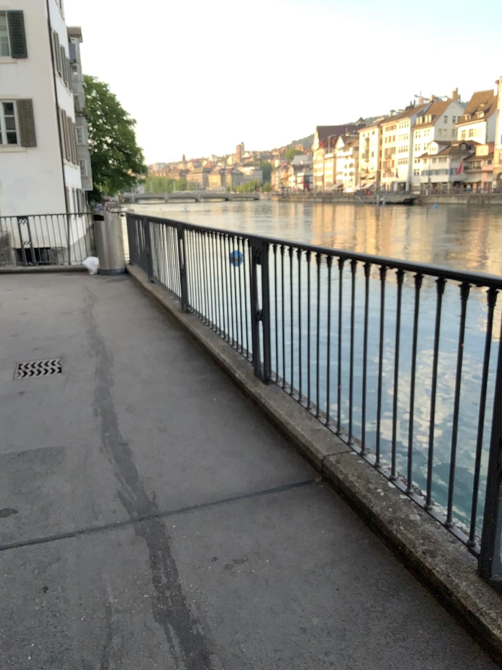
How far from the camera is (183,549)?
90.7 inches

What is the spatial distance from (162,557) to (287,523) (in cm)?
56

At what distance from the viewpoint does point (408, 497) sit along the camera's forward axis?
2.33m

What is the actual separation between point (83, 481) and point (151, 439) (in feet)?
1.81

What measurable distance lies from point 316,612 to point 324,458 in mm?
919

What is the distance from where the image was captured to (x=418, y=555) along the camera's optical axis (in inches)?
80.8

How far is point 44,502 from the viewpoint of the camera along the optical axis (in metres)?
2.69

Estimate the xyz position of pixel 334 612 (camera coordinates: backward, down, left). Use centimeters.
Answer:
(-195, 97, -29)

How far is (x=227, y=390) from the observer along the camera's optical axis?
4.17 m

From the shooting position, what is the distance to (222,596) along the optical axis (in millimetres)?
2035

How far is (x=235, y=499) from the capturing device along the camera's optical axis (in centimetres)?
266

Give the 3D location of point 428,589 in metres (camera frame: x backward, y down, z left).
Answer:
(-2.04, 0.92, -0.64)

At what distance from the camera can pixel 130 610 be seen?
1.98 m

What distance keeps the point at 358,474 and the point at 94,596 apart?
1234 millimetres

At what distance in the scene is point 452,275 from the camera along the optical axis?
1.87m

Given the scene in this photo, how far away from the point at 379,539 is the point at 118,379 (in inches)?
108

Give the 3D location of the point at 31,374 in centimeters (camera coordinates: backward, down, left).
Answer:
(-472, 35, 185)
